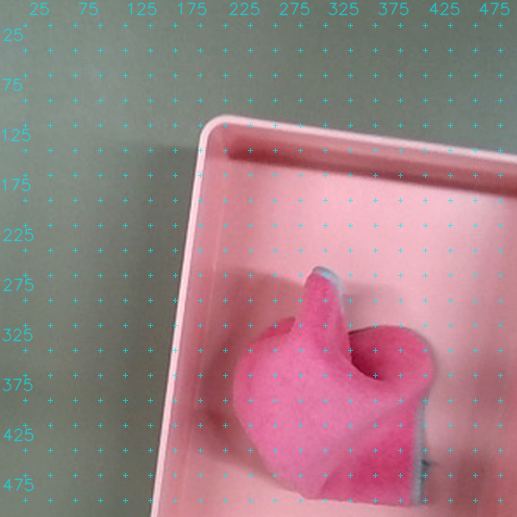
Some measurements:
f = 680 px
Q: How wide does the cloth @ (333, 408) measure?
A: 0.132 m
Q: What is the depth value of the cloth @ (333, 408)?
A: 0.427 m
